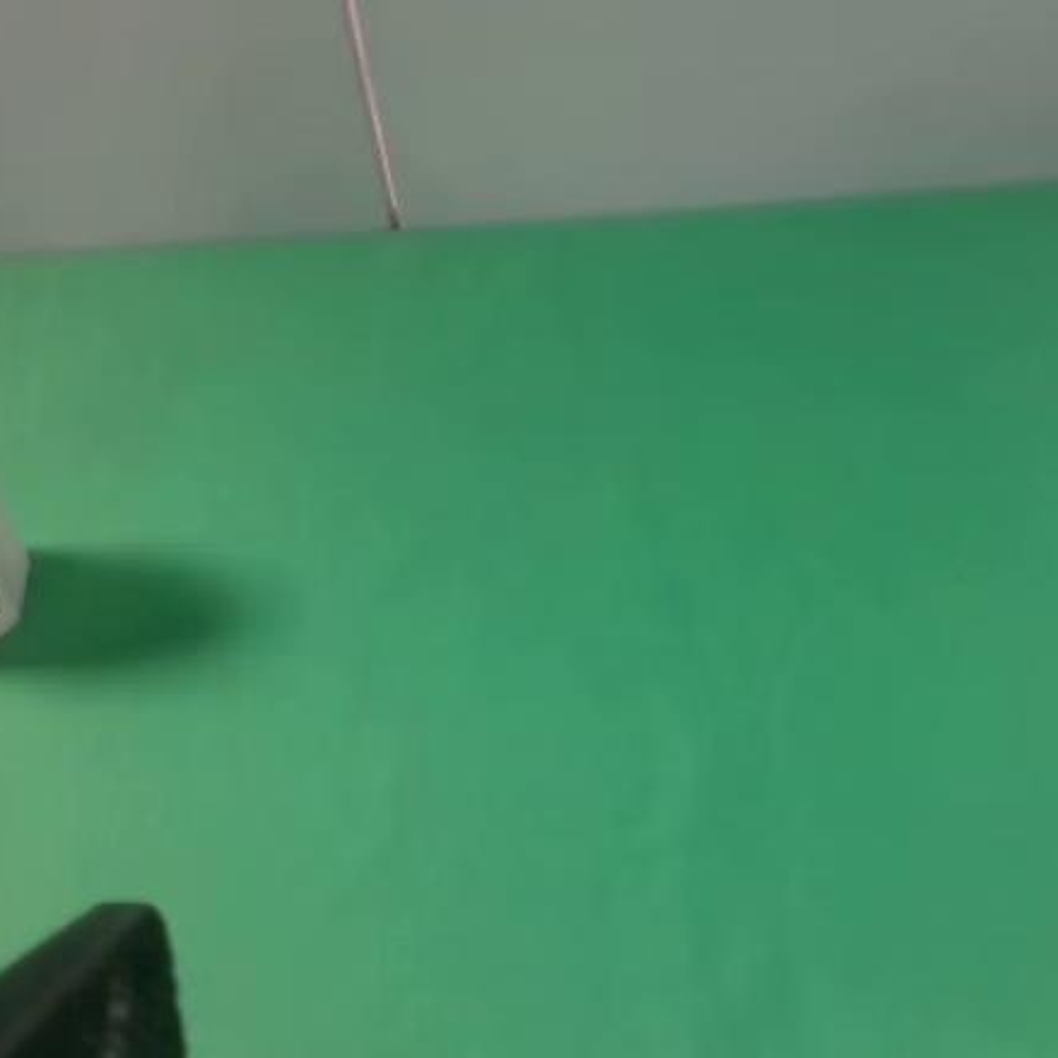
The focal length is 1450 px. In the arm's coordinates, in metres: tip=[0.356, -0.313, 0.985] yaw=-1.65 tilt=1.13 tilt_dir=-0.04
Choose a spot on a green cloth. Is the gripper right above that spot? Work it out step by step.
Green cloth: pixel (757, 680)
Spot straight below the gripper: below the image
Offset right in the image ≈ 0.002 m
Offset up in the image ≈ 0.239 m
Image right, in the arm's axes = (cos(yaw), sin(yaw)) = (cos(-1.65), sin(-1.65)) = (-0.079, -0.997)
Image up, in the arm's axes = (-sin(yaw), cos(yaw)) = (0.997, -0.079)
Move = offset right × image right + offset up × image up = 0.002 × (-0.079, -0.997) + 0.239 × (0.997, -0.079) = (0.238, -0.021) m
Target = tip + move = (0.356, -0.313) + (0.238, -0.021) = (0.594, -0.334) m
Length of the move = √(0.238² + (-0.021)²) = 0.239 m
Lined up (within 0.02 m)? 0.239 ≥ 0.02, so no
